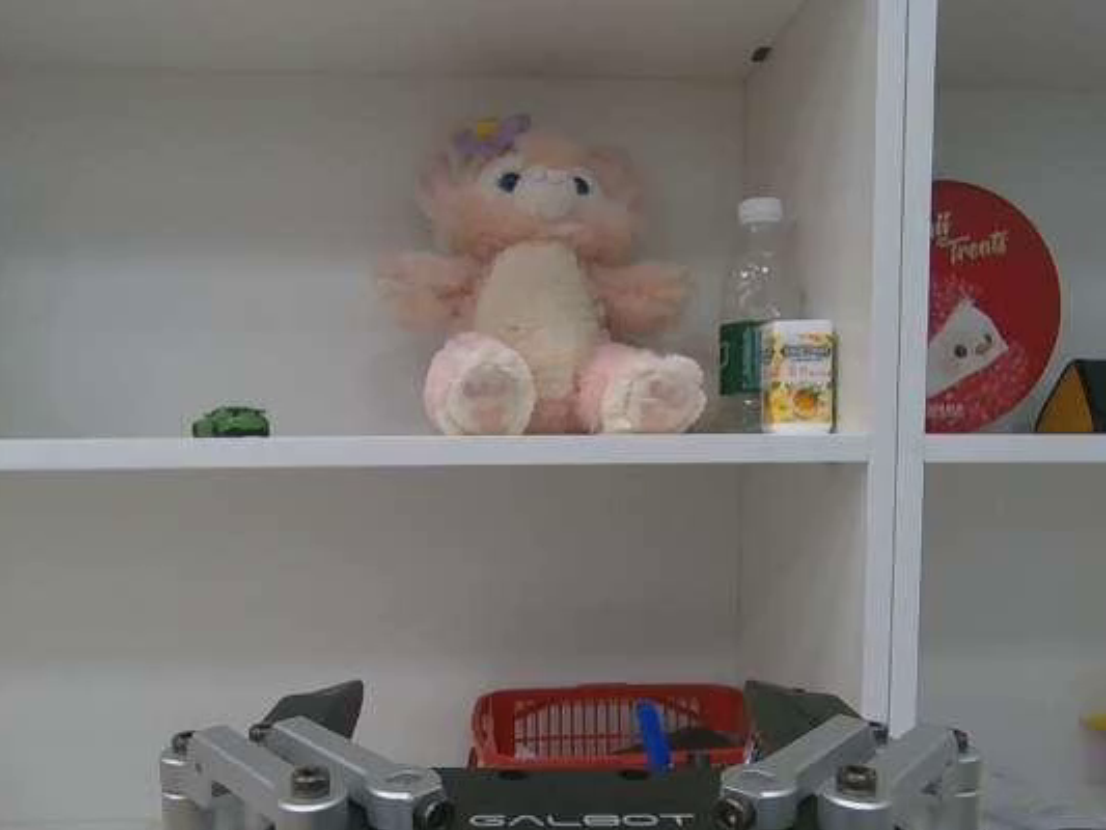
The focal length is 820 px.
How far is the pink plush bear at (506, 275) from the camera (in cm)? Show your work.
True size ≈ 24.1 cm
Endpoints: (380, 275), (687, 275)
Size in the image = 687 − 380 = 307 px
Distance = focal length × true size ÷ size in the image = 820 × 24.1 ÷ 307 = 64.4 cm
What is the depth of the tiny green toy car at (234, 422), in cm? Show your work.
True size ≈ 5.4 cm
Endpoints: (196, 422), (268, 422)
Size in the image = 268 − 196 = 72 px
Distance = focal length × true size ÷ size in the image = 820 × 5.4 ÷ 72 = 61.5 cm
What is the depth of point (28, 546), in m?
0.732
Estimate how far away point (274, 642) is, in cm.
75.3
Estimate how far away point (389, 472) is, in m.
0.749
